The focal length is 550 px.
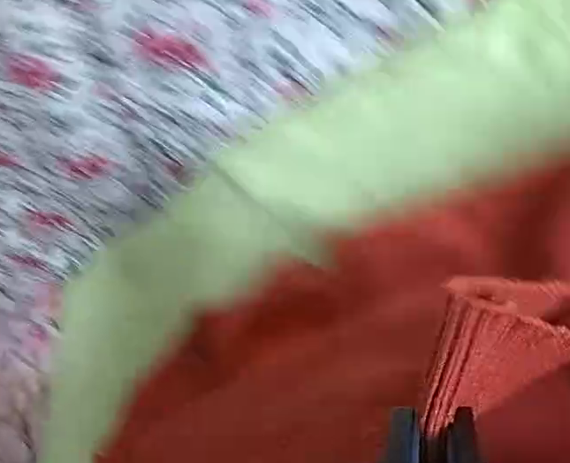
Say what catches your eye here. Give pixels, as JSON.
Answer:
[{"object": "bunched sweater", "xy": [521, 337]}]

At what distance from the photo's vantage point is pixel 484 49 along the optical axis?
25.5 centimetres

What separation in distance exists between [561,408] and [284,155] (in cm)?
24.7

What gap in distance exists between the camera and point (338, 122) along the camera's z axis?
1.062ft

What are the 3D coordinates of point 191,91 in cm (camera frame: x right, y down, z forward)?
(-7.1, -10.0, 38.4)

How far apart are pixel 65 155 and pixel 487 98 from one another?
1.148ft

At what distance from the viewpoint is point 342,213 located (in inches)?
11.91

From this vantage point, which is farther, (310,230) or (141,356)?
(141,356)

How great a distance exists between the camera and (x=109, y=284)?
1.729ft

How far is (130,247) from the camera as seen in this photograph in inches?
19.87

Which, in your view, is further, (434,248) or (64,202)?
(64,202)

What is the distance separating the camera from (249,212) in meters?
0.369

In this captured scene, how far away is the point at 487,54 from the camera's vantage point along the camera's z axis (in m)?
0.254

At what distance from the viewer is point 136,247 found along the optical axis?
0.493 m

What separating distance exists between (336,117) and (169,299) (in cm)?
19.6

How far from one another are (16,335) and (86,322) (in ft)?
0.587

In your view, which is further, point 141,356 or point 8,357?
point 8,357

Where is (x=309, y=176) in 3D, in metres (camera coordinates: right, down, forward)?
(0.014, -0.033, 0.333)
